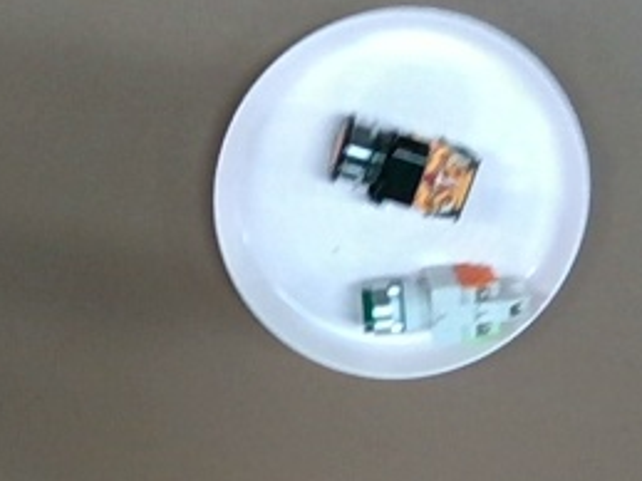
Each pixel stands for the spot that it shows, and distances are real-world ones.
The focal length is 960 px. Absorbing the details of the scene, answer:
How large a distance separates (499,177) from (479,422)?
138mm

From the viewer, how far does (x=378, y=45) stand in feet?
1.538

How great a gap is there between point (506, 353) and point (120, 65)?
0.818ft

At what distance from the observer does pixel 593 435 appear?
0.530 m

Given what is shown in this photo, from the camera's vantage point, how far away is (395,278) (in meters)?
0.493

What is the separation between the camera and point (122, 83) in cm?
48.0

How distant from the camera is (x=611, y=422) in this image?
0.528 meters

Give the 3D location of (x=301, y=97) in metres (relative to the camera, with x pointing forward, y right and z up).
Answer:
(0.476, -0.010, 0.068)

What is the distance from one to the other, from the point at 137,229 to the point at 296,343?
0.101m

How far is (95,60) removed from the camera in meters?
0.478

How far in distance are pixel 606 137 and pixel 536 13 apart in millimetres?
71

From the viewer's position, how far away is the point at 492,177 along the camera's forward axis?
1.599ft

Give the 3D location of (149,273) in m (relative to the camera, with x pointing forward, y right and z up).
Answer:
(0.505, -0.090, -0.018)

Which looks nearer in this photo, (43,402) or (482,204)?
(482,204)

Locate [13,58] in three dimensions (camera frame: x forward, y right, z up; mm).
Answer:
(477, -150, 88)

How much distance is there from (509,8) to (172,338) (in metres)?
0.239

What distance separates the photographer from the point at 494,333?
489 millimetres

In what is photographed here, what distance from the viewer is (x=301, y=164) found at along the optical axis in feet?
1.593

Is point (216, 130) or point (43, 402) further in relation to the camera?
point (43, 402)

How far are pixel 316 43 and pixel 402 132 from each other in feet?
0.198
